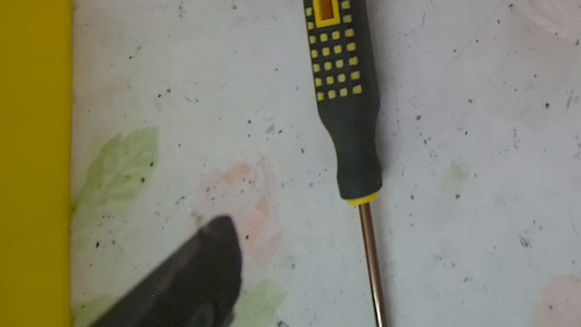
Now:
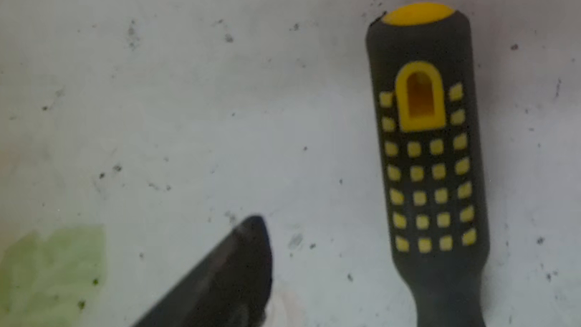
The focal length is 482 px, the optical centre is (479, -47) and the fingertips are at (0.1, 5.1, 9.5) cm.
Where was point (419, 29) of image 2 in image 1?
out of view
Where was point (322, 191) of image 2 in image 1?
[285, 96]
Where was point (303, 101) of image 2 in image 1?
[275, 40]
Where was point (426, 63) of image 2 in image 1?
out of view
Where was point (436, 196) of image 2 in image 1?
[337, 64]
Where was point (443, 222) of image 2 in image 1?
[341, 79]
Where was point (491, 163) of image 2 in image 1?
[384, 66]
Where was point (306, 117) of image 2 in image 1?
[277, 50]
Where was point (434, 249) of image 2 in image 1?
[337, 96]
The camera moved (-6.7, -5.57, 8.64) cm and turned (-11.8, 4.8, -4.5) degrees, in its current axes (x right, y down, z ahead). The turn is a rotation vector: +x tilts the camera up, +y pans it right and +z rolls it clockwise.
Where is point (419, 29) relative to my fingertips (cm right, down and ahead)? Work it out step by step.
Same point in image 1: out of view, so can't triangulate
Estimated depth ~ 11.5 cm
Right of the camera = (x - centre x) * depth / focal length = (419 - 479) * 11.5 / 482 = -1.4 cm
Down from the camera = (y - centre y) * depth / focal length = (29 - (-47)) * 11.5 / 482 = 1.8 cm
Offset = (right, down, depth) - fingertips = (-1.4, 1.8, 11.5) - (0.1, 5.1, 9.5) = (-1.5, -3.3, 2.0) cm
Between the fingers? no
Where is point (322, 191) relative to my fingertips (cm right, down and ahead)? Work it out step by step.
Same point in image 1: (285, 96)
Lens distortion: small
Without the rotation = (285, 96) rotated by (11.8, -4.8, 4.5) degrees = (237, -21)
Disparity in y = -21 - 191 = -212 px
Pixels from centre = -21 - (-47) = 26 px
Depth = (focal length * move down - pixels from centre * move ahead) / disparity = (482 * (-5.57) - 26 * 8.64) / (-212) = (-2684.74 - 224.64) / (-212) = -2909.38 / (-212) = 13.7 cm
Right of the camera ~ -4.5 cm
Down from the camera ~ 6.3 cm
Offset = (right, down, depth) - fingertips = (-4.5, 6.3, 13.7) - (0.1, 5.1, 9.5) = (-4.6, 1.2, 4.2) cm
Between the fingers? no
